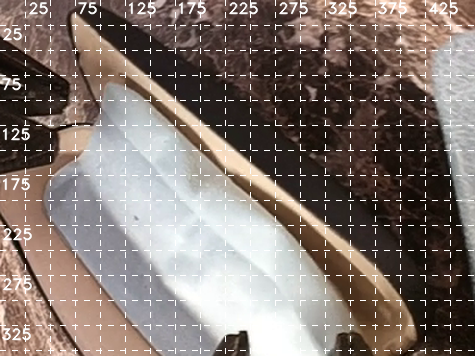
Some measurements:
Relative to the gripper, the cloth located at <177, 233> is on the left.
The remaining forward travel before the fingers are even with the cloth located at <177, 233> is 5.2 cm.
